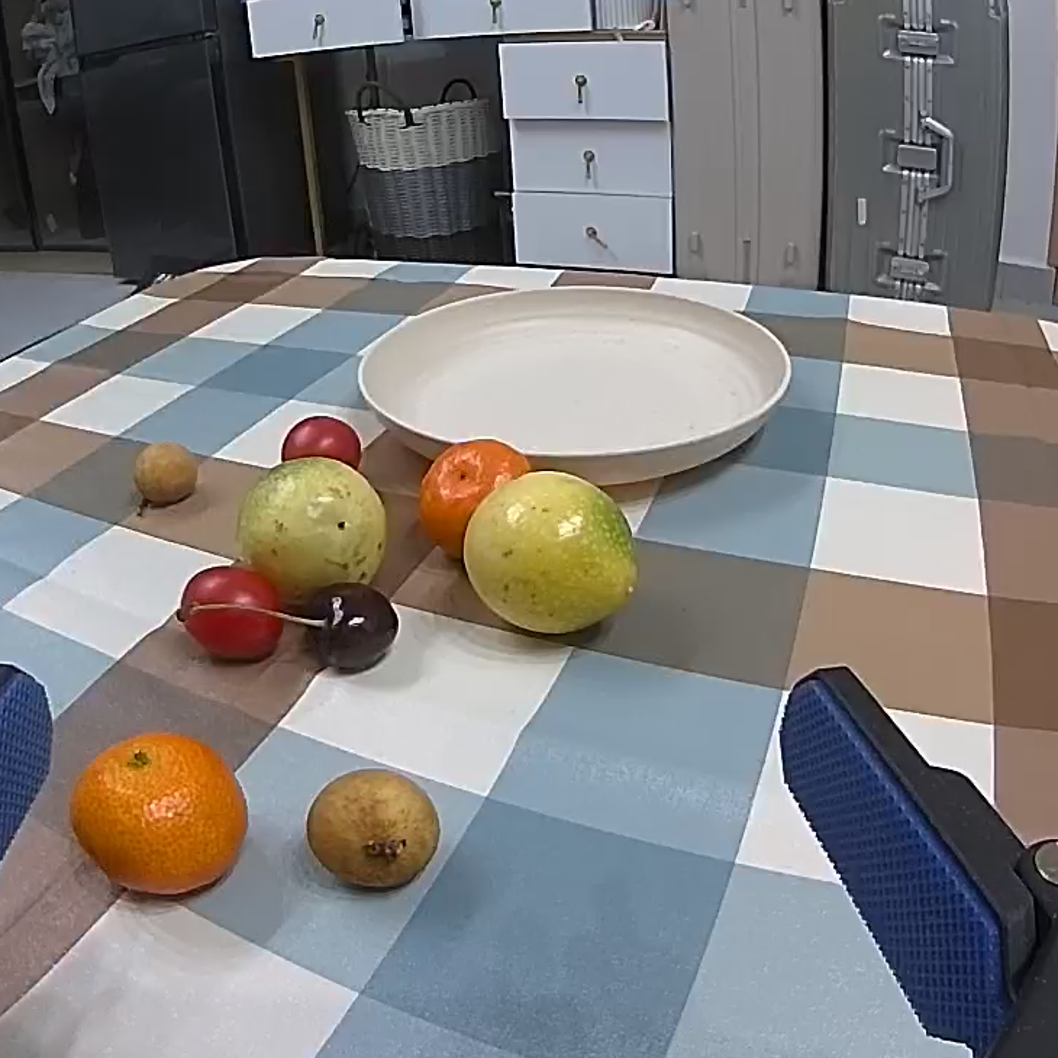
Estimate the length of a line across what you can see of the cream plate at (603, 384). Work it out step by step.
Actual span ≈ 19.2 cm
Edge pixels: (366, 351), (771, 409)
Span in pixels = √((771 − 366)² + (409 − 351)²) = 409 px
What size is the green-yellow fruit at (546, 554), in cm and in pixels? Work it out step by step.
Actual span ≈ 4.8 cm
Edge pixels: (475, 590), (624, 516)
Span in pixels = √((624 − 475)² + (590 − 516)²) = 166 px
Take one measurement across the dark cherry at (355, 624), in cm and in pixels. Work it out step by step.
Actual span ≈ 2.6 cm
Edge pixels: (310, 642), (394, 609)
Span in pixels = √((394 − 310)² + (642 − 609)²) = 90 px
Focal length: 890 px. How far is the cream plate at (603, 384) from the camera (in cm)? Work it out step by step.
Distance = focal length × actual span / span in pixels = 890 × 19.2 / 409 = 41.8 cm
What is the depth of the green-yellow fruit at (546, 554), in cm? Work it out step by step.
Distance = focal length × actual span / span in pixels = 890 × 4.8 / 166 = 25.7 cm
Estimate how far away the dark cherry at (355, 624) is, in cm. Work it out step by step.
Distance = focal length × actual span / span in pixels = 890 × 2.6 / 90 = 25.7 cm
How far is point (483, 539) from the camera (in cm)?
25.5
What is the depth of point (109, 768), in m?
0.185
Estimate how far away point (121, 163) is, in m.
2.274
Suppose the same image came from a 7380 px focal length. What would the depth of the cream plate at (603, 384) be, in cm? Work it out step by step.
Distance = focal length × actual span / span in pixels = 7380 × 19.2 / 409 = 346.4 cm
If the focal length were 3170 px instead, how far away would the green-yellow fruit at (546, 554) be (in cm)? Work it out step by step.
Distance = focal length × actual span / span in pixels = 3170 × 4.8 / 166 = 91.7 cm
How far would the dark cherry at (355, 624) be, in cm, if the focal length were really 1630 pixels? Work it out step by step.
Distance = focal length × actual span / span in pixels = 1630 × 2.6 / 90 = 47.1 cm
